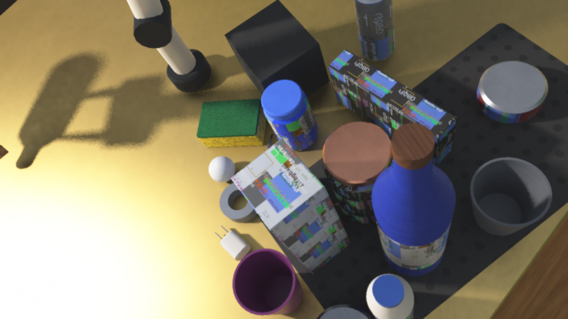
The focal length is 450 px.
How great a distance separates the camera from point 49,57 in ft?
3.039

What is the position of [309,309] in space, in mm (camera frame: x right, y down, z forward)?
(32, 195, 587)

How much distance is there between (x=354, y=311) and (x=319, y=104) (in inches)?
12.74

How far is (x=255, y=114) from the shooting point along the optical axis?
690mm

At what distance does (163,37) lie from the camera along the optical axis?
67.3 cm

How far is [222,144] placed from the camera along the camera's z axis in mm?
718

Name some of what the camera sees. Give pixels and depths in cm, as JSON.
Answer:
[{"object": "can", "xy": [511, 92], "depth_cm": 60.6}, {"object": "charger", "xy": [234, 245], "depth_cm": 62.9}, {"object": "ball", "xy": [222, 169], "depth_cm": 66.7}]

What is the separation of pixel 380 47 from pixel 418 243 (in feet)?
1.179

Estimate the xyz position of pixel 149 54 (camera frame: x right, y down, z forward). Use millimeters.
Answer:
(-255, -200, 858)

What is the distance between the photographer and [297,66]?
65.8cm

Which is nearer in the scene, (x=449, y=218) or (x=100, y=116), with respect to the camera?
(x=449, y=218)

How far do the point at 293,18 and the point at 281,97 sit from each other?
0.147 m

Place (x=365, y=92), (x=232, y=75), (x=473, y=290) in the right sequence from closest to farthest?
(x=473, y=290) < (x=365, y=92) < (x=232, y=75)

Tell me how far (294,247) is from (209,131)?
0.279 meters

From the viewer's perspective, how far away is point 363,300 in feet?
1.885

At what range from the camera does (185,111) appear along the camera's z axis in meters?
0.778

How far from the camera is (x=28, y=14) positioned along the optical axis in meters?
1.006

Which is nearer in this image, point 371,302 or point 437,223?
point 437,223
